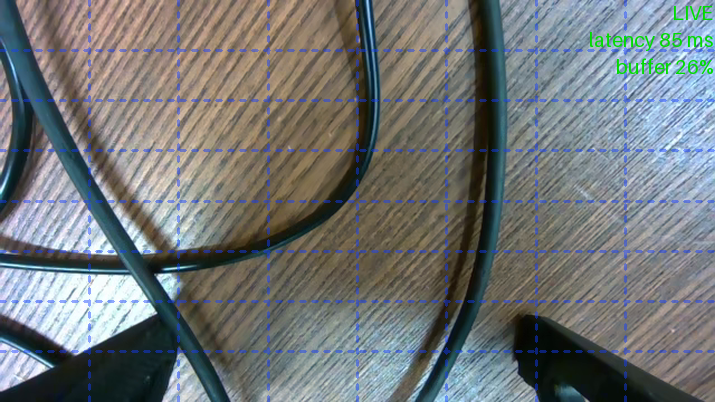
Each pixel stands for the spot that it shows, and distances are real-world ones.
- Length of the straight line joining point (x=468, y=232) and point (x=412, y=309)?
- 0.025 m
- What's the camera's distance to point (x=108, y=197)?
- 0.092 m
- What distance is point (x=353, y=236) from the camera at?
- 0.093 m
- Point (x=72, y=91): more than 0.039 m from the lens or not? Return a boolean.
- True
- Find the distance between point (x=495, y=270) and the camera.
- 0.094 m
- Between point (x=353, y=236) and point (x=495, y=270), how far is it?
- 0.038 m
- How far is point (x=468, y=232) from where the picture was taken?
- 0.092 m
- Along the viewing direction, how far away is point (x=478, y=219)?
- 0.091 m
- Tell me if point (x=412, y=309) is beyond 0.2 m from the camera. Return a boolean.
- False
